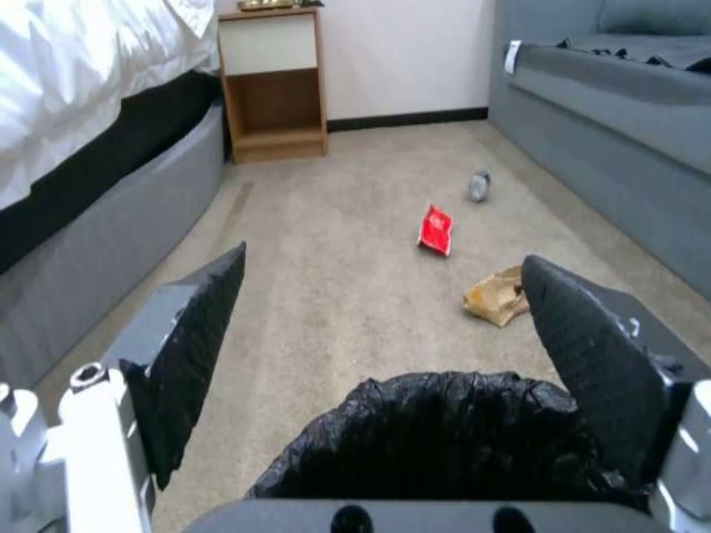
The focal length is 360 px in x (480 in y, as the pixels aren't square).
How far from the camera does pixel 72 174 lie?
69.2 cm

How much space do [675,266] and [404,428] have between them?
2.859 feet

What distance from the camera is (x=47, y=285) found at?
2.149ft

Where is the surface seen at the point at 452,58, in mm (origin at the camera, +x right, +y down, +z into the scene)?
(476, -762, 1752)

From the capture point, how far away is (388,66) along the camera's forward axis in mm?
1753

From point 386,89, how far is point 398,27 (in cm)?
21.6

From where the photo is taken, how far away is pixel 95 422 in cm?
6.7

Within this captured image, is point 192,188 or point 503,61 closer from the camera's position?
point 192,188

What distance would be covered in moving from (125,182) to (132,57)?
0.218m

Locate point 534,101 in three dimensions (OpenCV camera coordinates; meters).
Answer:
(0.659, -0.454, 1.320)

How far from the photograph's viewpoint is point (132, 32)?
838 millimetres

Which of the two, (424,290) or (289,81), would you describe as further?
(289,81)

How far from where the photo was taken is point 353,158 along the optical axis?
1.524 metres

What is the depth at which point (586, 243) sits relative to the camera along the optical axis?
921mm

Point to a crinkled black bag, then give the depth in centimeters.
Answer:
(445, 436), 24.0 centimeters

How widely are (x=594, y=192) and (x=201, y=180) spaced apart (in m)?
1.188

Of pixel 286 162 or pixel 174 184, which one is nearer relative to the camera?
pixel 174 184

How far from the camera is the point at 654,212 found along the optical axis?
823 millimetres
